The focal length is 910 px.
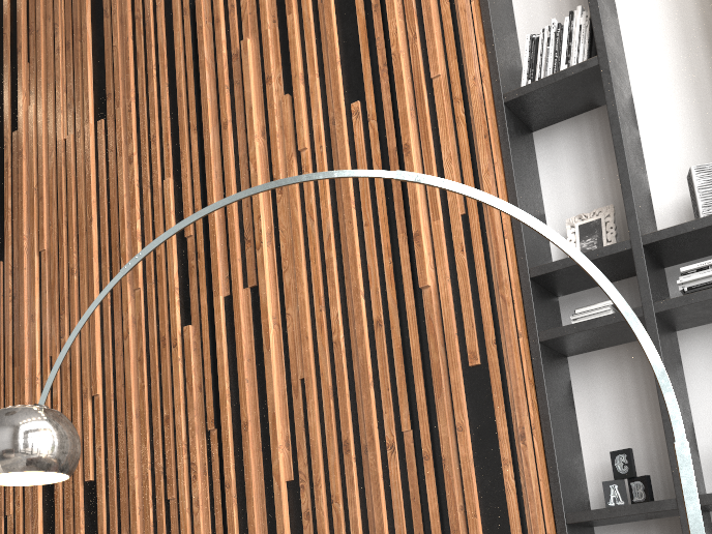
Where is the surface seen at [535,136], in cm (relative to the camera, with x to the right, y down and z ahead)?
(83, -60, 439)

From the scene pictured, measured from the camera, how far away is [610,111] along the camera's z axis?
151 inches

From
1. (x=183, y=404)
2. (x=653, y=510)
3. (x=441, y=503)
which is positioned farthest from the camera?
(x=183, y=404)

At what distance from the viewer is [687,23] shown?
4.14 meters

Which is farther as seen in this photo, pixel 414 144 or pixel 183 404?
pixel 183 404

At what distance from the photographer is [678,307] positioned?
3472 mm

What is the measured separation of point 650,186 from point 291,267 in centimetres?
163

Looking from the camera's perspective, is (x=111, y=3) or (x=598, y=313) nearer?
(x=598, y=313)

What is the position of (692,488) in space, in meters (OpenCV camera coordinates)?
(0.88, 0.58, 2.34)

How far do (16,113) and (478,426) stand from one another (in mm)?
3864

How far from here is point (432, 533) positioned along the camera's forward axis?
355cm

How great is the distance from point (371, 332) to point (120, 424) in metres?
1.56

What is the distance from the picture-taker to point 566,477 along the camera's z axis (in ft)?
11.8

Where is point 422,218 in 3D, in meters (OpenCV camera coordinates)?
(0.29, -0.20, 3.99)

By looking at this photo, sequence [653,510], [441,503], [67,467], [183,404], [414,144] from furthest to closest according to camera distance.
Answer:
[183,404]
[414,144]
[441,503]
[653,510]
[67,467]

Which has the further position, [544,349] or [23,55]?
[23,55]

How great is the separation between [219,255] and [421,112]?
4.07 ft

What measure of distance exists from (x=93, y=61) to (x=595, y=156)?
3062 mm

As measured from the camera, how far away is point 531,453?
11.4 feet

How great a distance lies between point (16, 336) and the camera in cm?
533

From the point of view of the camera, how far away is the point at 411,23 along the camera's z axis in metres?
4.30

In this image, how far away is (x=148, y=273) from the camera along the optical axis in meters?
4.85

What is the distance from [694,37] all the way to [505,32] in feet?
2.71
